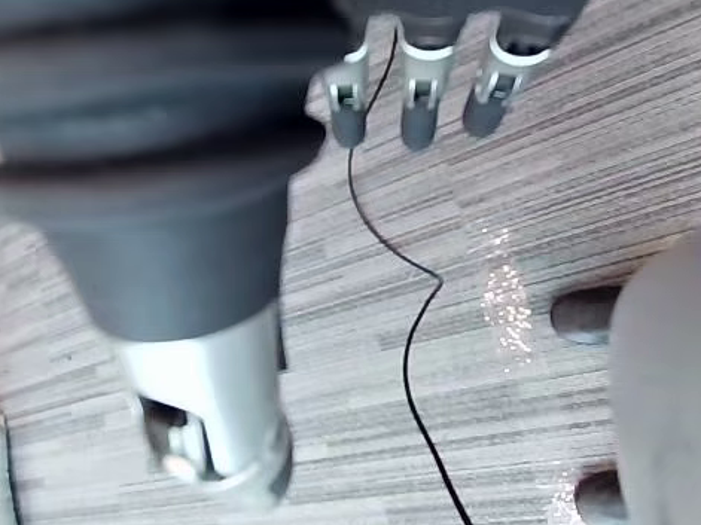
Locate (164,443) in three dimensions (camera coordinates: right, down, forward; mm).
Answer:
(-59, 58, 142)

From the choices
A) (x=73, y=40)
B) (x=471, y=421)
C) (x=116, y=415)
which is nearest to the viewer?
(x=73, y=40)

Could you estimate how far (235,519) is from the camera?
776mm

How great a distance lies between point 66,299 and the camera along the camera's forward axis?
38.64 inches

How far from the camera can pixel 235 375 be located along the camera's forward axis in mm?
124

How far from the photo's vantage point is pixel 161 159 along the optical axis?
0.052 m

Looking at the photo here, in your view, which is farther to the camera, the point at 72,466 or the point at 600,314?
the point at 72,466

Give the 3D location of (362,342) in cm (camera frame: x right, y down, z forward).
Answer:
(1.8, 12.3, 68.9)

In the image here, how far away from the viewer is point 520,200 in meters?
0.582

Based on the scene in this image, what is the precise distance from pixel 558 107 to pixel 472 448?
46.4 centimetres

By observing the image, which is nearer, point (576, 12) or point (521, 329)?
point (576, 12)

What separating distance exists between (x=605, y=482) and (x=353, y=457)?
0.338 metres

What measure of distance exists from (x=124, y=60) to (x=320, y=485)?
0.767 metres

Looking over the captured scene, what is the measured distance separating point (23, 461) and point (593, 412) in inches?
46.18

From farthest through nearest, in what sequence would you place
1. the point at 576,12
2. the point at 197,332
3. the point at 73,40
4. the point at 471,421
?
the point at 471,421 > the point at 197,332 > the point at 576,12 > the point at 73,40

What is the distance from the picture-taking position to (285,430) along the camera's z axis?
167mm

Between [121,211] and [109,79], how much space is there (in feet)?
0.053

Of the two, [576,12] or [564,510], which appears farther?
[564,510]

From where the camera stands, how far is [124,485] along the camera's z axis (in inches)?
34.79

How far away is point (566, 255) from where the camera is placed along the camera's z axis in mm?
559

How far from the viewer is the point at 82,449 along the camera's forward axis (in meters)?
0.934

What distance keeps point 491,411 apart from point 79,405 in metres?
0.845

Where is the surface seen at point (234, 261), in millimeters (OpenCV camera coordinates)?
(-20, 0, 77)
